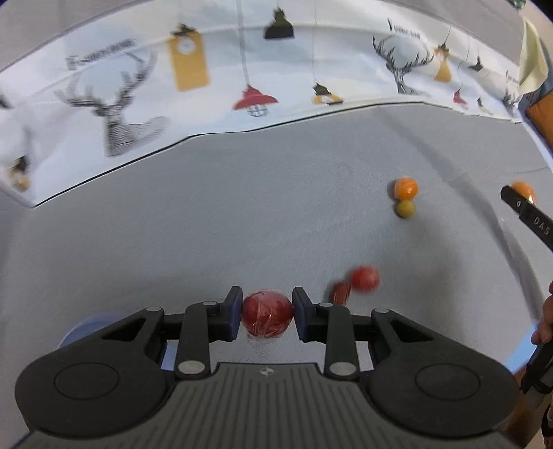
Which is the closer of the two, the small yellow-green fruit at 405,209 or the round red fruit at 267,317?
Answer: The round red fruit is closer to the camera.
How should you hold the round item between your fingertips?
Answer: Gently but securely, without squeezing hard
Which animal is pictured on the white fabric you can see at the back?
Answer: A deer with antlers
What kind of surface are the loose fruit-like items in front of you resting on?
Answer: A flat grey surface
